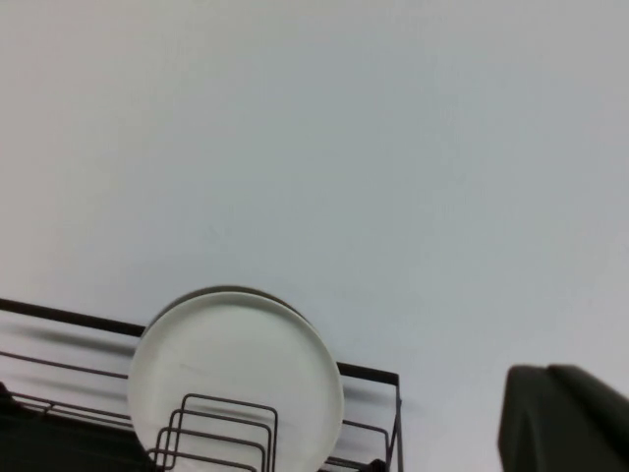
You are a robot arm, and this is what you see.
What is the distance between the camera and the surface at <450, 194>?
55.8 cm
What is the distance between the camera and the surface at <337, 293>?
58.8 cm
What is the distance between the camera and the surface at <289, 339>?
53.3 cm
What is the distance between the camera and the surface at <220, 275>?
59.0 cm
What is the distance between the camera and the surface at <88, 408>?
59.0 cm
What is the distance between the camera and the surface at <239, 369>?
54.0 cm
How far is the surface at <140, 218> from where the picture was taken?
58.0 cm
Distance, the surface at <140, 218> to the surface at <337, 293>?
20.6 cm
